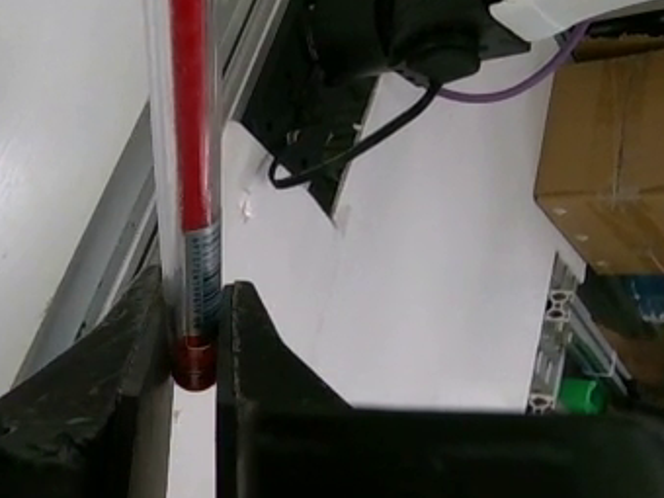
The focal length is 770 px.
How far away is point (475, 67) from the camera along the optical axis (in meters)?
0.436

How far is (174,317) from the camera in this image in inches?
4.76

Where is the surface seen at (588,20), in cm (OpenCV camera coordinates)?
(13.1, -11.8, 40.9)

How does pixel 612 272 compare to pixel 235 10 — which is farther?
pixel 612 272

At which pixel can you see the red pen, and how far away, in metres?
(184, 122), 0.094 metres

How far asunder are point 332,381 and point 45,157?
27.5cm

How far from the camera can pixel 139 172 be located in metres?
0.408

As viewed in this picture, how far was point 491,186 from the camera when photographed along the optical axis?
2.490 ft

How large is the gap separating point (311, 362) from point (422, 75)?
20.4cm

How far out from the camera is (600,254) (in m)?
0.930

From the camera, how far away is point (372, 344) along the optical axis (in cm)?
59.0

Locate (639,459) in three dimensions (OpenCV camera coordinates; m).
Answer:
(0.014, 0.009, 0.037)

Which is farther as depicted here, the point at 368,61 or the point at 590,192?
the point at 590,192

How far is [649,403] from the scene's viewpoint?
1044 mm

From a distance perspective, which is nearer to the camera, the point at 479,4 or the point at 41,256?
the point at 41,256

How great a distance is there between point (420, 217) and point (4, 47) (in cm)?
39.3

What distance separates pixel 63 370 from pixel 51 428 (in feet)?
0.064

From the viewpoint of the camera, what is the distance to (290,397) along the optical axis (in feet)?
0.285
